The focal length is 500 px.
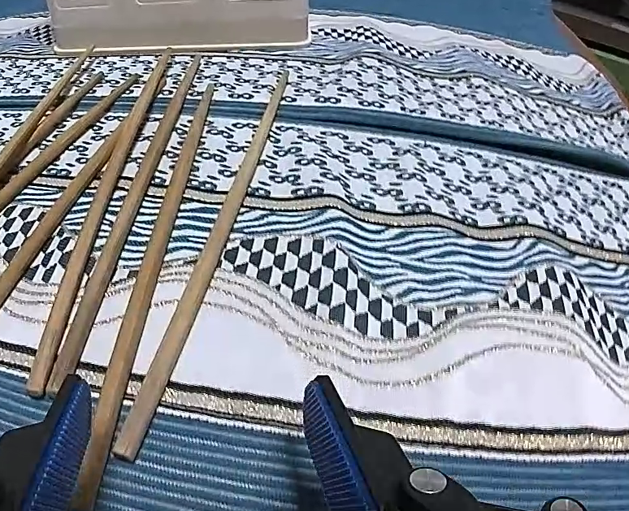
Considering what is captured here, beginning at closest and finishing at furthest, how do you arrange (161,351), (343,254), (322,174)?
(161,351)
(343,254)
(322,174)

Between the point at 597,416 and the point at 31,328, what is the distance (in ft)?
0.725

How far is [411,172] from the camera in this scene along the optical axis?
0.245 meters

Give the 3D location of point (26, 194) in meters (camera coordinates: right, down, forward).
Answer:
(-0.139, -0.031, 0.214)

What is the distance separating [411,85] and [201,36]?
0.475 feet

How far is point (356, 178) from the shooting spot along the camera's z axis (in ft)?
0.790

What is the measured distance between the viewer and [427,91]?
30.0 centimetres

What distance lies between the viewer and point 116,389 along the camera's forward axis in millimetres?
150

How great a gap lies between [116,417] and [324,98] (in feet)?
0.680

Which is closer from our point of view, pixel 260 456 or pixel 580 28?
pixel 260 456

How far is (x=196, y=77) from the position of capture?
0.291 metres

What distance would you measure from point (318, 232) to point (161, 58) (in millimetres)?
174

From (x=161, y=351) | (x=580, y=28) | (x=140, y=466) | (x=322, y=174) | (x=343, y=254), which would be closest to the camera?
(x=140, y=466)

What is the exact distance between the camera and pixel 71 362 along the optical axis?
0.155m

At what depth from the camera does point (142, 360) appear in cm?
16.4

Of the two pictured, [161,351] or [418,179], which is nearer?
[161,351]

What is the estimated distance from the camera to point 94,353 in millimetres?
163

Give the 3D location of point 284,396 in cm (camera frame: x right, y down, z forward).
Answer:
(-0.9, 4.7, 16.2)

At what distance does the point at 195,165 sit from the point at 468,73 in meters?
0.202

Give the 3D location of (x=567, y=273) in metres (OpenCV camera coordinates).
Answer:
(0.118, 0.008, 0.210)

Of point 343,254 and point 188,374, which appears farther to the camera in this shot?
point 343,254

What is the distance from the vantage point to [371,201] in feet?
0.759

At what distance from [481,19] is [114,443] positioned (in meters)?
0.441
